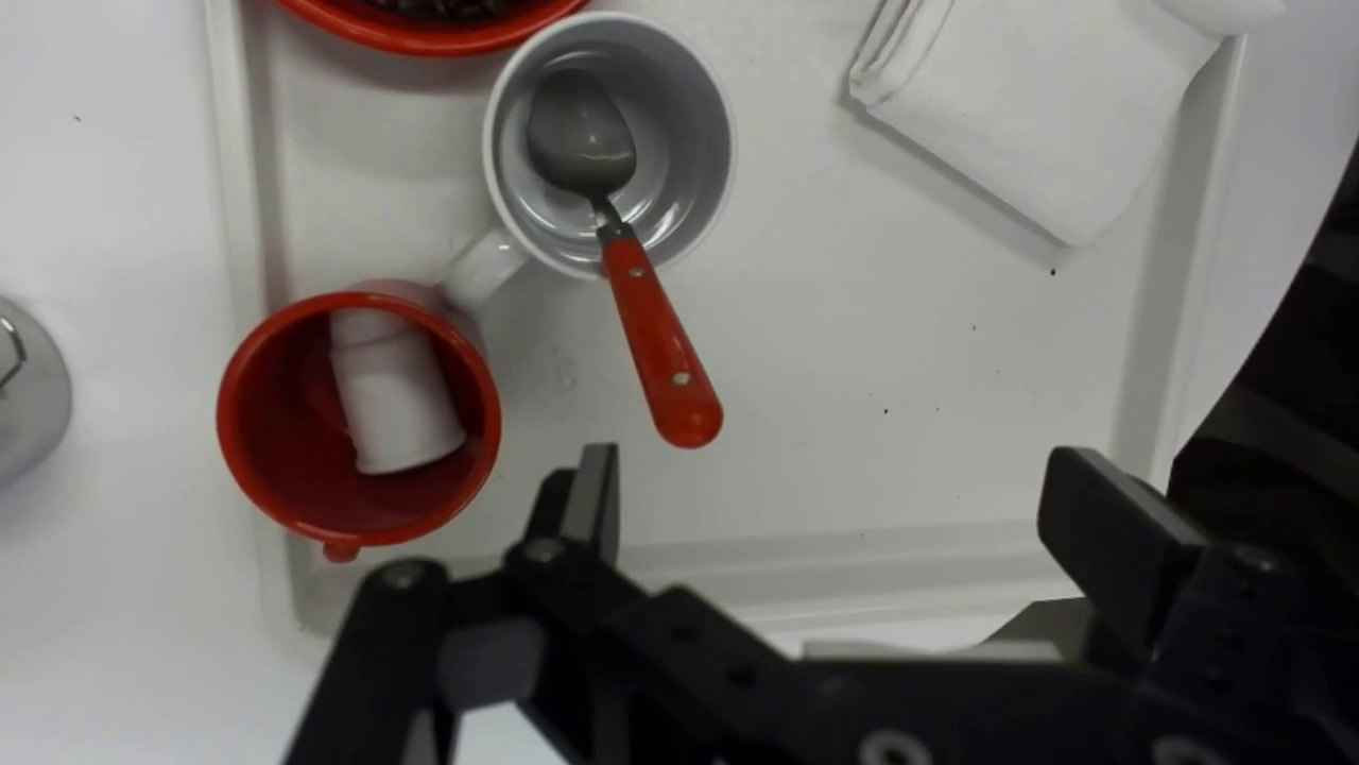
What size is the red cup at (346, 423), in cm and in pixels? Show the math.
Actual size: about 9.4 cm
Edge pixels: (228, 464), (490, 374)
Apparent size = sqrt((490 - 228)^2 + (464 - 374)^2) = 277 px
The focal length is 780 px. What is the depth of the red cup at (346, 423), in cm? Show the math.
Depth = focal length * actual size / apparent size = 780 * 9.4 / 277 = 26.5 cm
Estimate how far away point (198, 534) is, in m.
0.35
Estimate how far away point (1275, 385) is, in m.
1.42
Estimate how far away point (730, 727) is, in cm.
7.8
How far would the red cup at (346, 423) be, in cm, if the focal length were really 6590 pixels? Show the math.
Depth = focal length * actual size / apparent size = 6590 * 9.4 / 277 = 223.6 cm
